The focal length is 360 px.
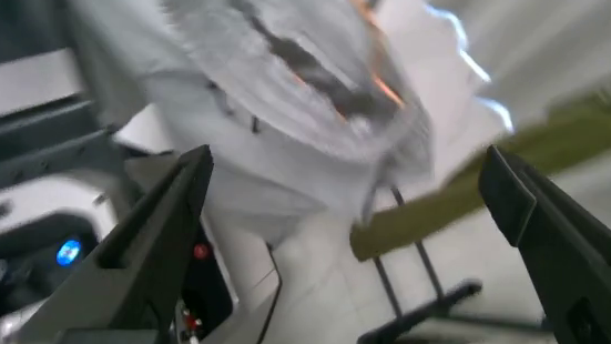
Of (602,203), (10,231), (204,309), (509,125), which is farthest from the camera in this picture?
(509,125)

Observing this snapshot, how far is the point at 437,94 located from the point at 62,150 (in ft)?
3.823

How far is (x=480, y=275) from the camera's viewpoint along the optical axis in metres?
1.062

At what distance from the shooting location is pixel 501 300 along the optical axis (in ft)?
3.436

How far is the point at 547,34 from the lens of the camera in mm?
1015

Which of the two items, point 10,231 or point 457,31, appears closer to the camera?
point 10,231

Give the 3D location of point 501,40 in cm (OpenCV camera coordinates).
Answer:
(67.2, -45.0, 117.9)

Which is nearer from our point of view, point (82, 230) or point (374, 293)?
point (82, 230)

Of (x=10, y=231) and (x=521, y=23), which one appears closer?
(x=10, y=231)

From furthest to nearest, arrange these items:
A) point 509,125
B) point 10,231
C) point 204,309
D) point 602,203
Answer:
point 509,125 → point 602,203 → point 204,309 → point 10,231

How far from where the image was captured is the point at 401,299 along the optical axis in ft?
3.296

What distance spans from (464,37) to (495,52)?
14.8 cm

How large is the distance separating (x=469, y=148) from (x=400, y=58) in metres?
0.401

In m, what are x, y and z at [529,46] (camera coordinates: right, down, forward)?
(0.707, -0.398, 1.083)

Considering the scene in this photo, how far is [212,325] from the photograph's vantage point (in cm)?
67.3

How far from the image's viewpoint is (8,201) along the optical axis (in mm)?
319

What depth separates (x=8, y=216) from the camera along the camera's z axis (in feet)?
1.034

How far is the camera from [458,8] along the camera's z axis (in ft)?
4.288

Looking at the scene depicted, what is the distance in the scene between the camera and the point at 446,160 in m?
1.172

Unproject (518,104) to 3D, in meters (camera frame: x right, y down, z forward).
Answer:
(0.734, -0.232, 1.190)

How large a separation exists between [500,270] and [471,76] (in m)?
0.694

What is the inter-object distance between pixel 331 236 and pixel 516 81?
2.632ft

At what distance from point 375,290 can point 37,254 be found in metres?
0.841
